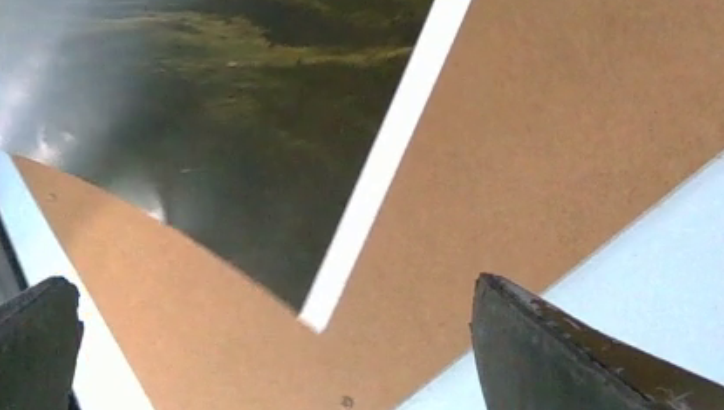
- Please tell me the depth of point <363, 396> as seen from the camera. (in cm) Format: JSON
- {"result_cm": 29.0}
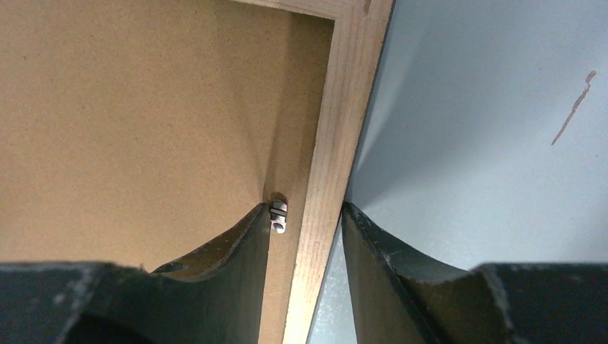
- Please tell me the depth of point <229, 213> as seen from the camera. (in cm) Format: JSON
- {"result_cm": 16.3}
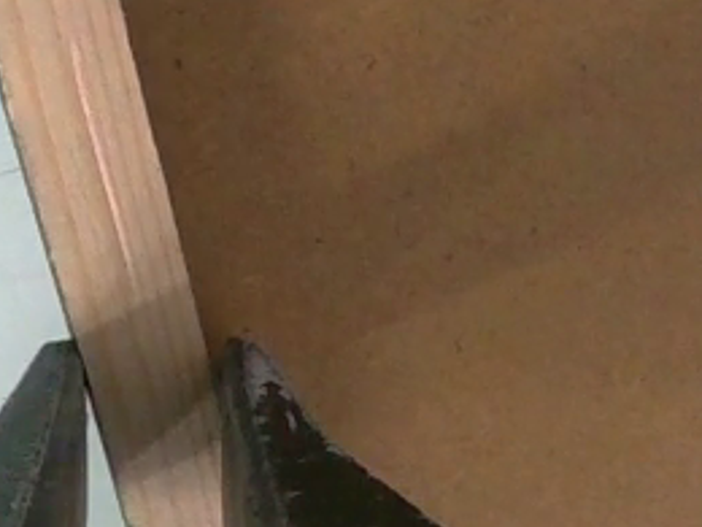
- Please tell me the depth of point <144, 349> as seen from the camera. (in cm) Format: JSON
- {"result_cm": 13.8}
